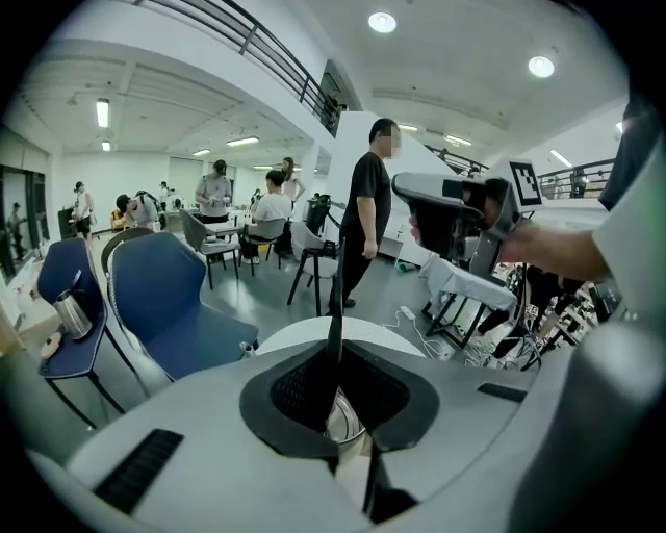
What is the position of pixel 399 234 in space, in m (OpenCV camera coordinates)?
(1.522, -0.687, 3.491)

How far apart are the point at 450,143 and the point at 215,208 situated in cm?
1046.9

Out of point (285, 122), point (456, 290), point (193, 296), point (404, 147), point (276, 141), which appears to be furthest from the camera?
point (276, 141)

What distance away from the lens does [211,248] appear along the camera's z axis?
1.446 metres

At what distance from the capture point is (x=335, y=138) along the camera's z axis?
382.5cm

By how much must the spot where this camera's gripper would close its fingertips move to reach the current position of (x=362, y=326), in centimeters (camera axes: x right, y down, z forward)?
(9.2, 16.4, 41.2)

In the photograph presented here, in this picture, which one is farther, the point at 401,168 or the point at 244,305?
the point at 401,168

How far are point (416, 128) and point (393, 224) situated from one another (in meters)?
6.788

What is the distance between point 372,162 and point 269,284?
5.790 ft

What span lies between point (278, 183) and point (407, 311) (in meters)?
2.227

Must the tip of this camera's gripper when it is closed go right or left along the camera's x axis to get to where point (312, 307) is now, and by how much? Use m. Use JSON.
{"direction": "left", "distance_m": 0.246}

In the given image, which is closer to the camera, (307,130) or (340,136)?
(307,130)

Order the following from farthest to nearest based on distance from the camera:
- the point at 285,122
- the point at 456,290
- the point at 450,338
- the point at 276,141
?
the point at 276,141 > the point at 285,122 > the point at 450,338 > the point at 456,290

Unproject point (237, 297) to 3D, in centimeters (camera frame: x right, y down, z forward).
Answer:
(-107.1, 37.1, 157.9)

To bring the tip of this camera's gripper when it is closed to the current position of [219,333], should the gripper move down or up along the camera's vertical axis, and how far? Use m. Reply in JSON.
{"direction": "down", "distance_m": 0.272}

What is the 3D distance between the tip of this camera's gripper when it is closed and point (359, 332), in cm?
42.9

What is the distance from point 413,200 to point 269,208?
184.2 centimetres

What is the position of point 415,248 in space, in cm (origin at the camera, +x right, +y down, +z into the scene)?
(204.2, -39.5, 366.1)

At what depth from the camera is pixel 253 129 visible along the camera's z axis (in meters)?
3.092

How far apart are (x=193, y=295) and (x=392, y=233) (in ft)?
12.143

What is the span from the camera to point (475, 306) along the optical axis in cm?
220.8

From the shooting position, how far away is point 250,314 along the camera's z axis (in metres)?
1.407

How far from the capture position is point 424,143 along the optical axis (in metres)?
6.434

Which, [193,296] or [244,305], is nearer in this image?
[193,296]

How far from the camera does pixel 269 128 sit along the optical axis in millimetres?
3087

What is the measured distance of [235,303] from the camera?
58.45 inches

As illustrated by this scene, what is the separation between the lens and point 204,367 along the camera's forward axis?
44.3 centimetres
